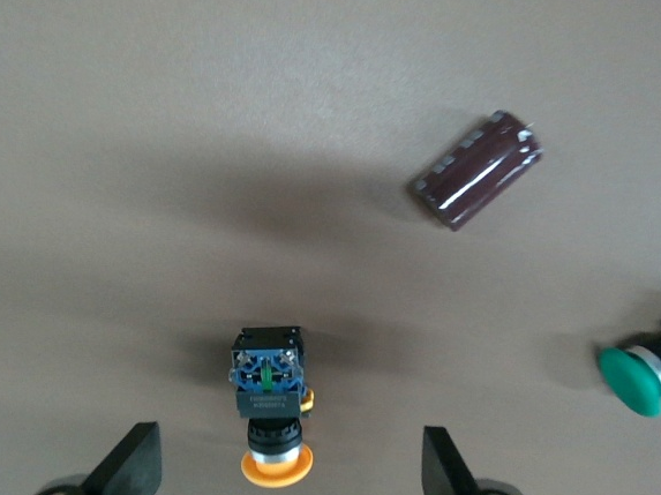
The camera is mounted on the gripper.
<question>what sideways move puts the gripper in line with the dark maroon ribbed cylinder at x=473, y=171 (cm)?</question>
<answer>right by 7.7</answer>
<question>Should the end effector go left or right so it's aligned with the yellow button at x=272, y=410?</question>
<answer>left</answer>
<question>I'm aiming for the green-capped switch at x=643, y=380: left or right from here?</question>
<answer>right</answer>
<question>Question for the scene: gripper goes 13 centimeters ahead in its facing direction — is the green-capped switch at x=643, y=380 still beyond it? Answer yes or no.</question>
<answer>No.</answer>
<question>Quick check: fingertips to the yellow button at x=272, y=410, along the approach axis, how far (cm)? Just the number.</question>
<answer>5.9</answer>
